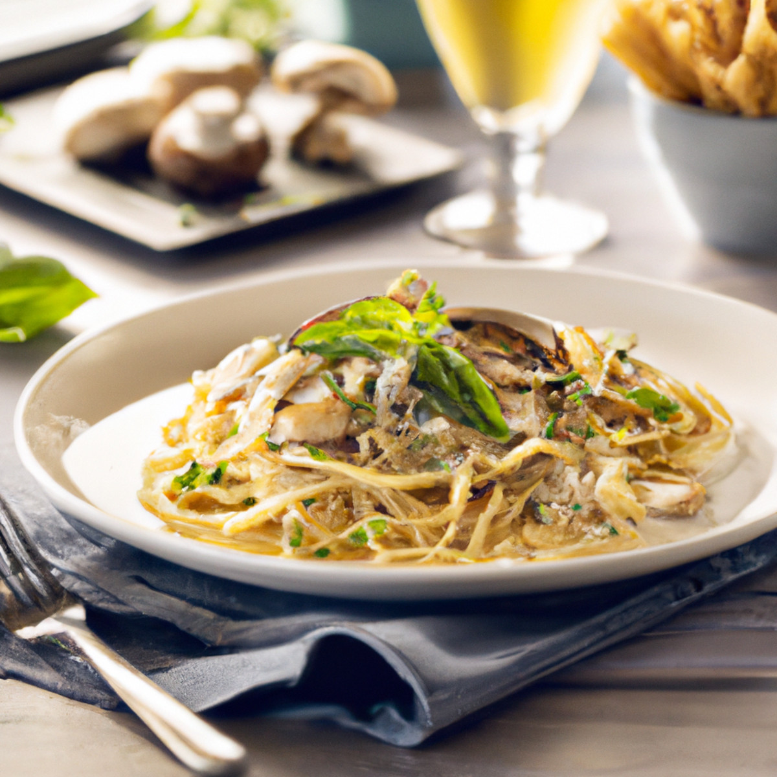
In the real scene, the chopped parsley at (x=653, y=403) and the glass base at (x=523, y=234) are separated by 225 mm, point to point.
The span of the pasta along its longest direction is 165 mm.
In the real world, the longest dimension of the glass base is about 83 mm.
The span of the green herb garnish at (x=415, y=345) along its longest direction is 57 mm.
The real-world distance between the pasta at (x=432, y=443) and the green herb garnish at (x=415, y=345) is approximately 28 mm.
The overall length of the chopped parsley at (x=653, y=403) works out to 15 mm.
